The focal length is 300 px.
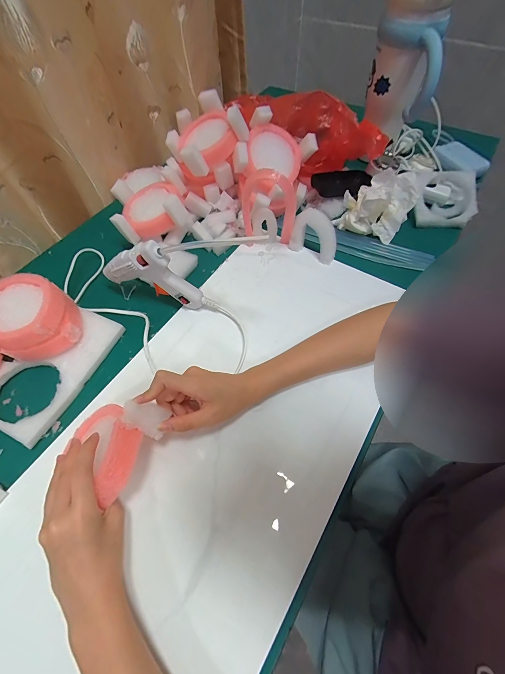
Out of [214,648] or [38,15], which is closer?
[214,648]

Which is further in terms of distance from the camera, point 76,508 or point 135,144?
point 135,144

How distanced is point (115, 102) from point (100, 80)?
0.055 metres

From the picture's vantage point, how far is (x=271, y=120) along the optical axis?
1.573 ft

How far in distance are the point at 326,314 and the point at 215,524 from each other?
298 millimetres

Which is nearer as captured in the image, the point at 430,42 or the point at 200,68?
the point at 430,42

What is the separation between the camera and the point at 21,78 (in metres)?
0.418

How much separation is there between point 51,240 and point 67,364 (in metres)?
0.283

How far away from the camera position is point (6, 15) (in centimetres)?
36.9

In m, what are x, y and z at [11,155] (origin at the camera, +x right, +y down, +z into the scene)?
(-0.395, -0.297, 0.486)

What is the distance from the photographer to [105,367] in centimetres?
40.2

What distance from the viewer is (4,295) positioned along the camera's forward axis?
36.8cm

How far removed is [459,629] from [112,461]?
1.015 ft

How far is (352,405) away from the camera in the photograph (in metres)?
0.360

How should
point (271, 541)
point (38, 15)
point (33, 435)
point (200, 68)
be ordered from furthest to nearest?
point (200, 68)
point (38, 15)
point (33, 435)
point (271, 541)

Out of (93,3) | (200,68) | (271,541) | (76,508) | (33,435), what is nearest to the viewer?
(76,508)

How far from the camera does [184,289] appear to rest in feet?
1.328

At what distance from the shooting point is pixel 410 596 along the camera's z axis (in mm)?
341

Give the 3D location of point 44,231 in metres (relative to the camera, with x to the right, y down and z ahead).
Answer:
(-0.364, -0.184, 0.518)

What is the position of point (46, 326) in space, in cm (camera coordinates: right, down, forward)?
(-24.5, -1.2, 35.2)

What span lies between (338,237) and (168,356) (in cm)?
34.4

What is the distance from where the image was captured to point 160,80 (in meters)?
0.609

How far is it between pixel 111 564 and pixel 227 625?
4.59 inches
